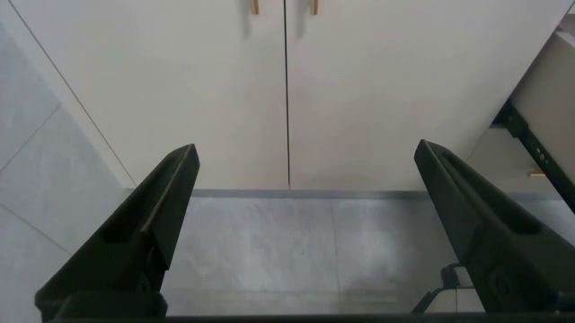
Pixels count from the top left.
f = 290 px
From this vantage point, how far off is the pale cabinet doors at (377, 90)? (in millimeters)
511
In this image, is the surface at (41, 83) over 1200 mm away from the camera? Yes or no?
no
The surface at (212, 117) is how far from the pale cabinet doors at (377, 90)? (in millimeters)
302
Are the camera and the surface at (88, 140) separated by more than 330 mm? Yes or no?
yes
